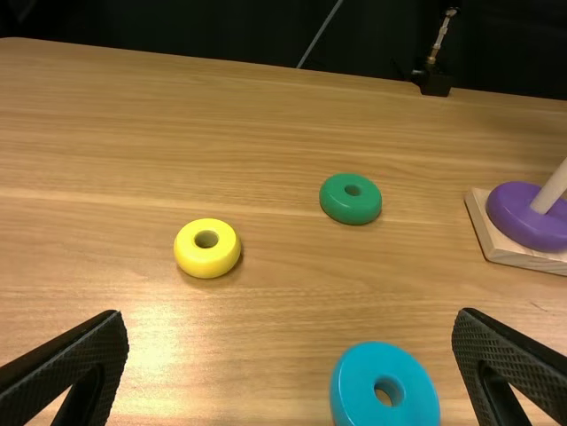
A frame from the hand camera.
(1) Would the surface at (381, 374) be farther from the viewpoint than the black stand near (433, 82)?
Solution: no
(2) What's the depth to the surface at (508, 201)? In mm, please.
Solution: That's 304mm.
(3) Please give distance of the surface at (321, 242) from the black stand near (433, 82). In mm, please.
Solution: roughly 401mm
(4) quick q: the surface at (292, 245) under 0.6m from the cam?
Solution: yes
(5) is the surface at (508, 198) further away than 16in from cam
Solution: no
